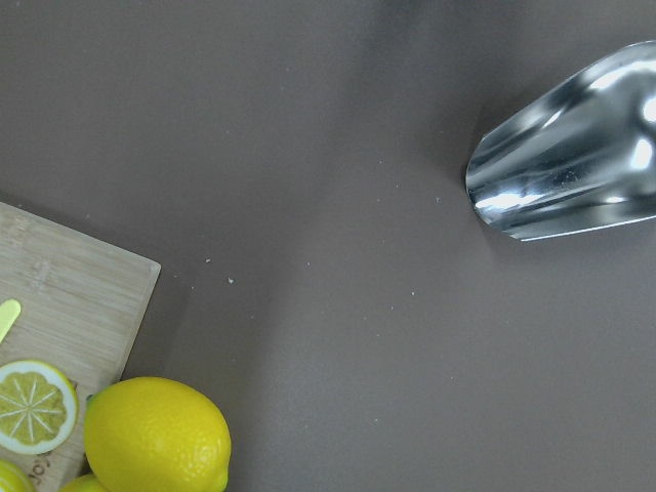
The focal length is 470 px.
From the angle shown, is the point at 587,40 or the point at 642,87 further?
the point at 587,40

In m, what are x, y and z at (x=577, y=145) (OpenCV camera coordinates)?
(0.149, -0.060, 0.284)

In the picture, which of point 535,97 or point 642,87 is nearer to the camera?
point 642,87

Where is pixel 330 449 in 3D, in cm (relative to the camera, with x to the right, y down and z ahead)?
(0.1, 13.7, 31.7)

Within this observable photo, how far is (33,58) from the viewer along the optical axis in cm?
29.9

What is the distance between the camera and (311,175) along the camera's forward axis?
30.6 centimetres

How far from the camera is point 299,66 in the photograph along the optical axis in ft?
0.99

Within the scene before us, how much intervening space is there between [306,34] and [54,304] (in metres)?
0.23

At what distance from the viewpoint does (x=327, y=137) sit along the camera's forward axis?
305mm

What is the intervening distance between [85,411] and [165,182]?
0.494 ft

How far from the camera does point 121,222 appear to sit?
0.31 meters

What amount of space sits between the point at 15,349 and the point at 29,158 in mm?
120

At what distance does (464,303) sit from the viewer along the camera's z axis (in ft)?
1.03

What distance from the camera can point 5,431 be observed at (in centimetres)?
28.9

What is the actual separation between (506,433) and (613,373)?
0.269 ft

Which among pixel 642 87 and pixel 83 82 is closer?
pixel 642 87

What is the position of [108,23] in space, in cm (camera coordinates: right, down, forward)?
(-14.0, -14.0, 29.9)

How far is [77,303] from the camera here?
292 mm

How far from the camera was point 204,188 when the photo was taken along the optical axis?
30.6 cm

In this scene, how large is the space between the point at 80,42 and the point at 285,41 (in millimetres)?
130

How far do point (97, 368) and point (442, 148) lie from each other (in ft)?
0.85
